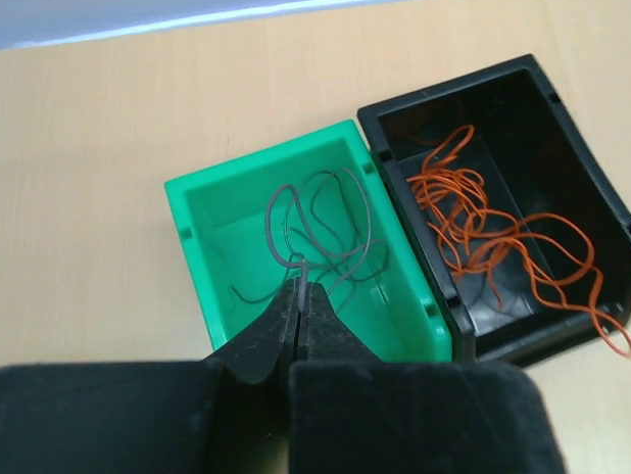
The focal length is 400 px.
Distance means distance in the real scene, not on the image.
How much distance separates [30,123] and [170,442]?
0.411 metres

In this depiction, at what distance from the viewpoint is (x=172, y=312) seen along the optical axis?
299 millimetres

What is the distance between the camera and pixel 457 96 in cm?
24.5

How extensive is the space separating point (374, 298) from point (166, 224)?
6.73 inches

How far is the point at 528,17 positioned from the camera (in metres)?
0.342

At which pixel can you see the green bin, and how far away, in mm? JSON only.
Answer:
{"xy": [267, 168], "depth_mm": 242}

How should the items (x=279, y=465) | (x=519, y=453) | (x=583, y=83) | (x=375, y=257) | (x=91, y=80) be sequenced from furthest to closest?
(x=91, y=80), (x=583, y=83), (x=375, y=257), (x=279, y=465), (x=519, y=453)

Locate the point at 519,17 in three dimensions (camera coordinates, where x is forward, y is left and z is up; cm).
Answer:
(34.3, -17.6, 18.9)

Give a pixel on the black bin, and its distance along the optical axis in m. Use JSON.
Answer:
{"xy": [563, 127], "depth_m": 0.233}

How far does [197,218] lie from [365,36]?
225mm

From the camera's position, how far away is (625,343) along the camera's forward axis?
10.75 inches

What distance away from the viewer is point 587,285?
0.249m

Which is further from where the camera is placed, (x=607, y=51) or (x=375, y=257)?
(x=607, y=51)

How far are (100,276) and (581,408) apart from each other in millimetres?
361

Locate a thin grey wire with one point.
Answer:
(297, 262)

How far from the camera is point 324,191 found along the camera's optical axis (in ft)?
0.978

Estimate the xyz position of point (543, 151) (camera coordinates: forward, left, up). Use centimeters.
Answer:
(25.4, -14.7, 5.5)

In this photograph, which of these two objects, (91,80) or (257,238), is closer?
(257,238)

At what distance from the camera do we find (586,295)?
247mm

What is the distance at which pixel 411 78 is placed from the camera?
1.098 ft
